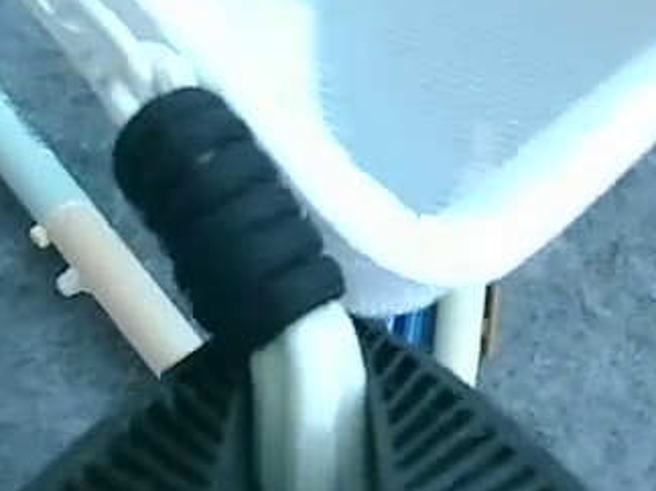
the white stick located at (224, 205) depth estimate: 11.0 centimeters
farther from viewpoint the spot at (265, 187) vs the spot at (559, 396): the spot at (559, 396)
distance from camera to the spot at (439, 445): 10.1 centimeters
distance camera to the spot at (598, 461): 21.1 centimeters
Euclidean the spot at (265, 187)–the white stick located at (224, 205): 0.6 centimeters
